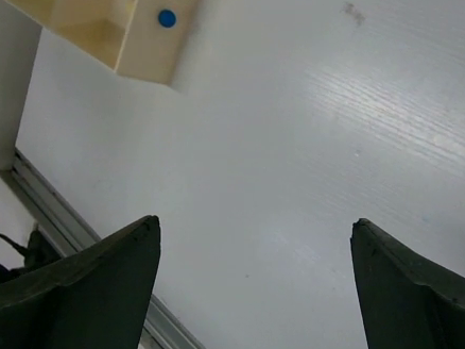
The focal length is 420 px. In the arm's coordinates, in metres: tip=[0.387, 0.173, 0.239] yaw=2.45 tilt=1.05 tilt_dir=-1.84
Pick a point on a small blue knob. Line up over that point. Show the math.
Small blue knob: pixel (168, 18)
Where the gripper would land: (427, 206)
Error right in the picture ~ -0.260 m
Error up in the picture ~ 0.199 m
Picture right, in the arm's axes = (cos(yaw), sin(yaw)) = (cos(2.45), sin(2.45)) = (-0.770, 0.638)
Picture up, in the arm's axes = (-sin(yaw), cos(yaw)) = (-0.638, -0.770)
Move = error right * picture right + error up * picture up = -0.260 * (-0.770, 0.638) + 0.199 * (-0.638, -0.770) = (0.073, -0.319) m
New position = tip + move = (0.387, 0.173) + (0.073, -0.319) = (0.460, -0.146) m
Distance to move = sqrt(0.073**2 + (-0.319)**2) = 0.327 m
Already lined up (within 0.02 m)? 0.327 >= 0.02, so no
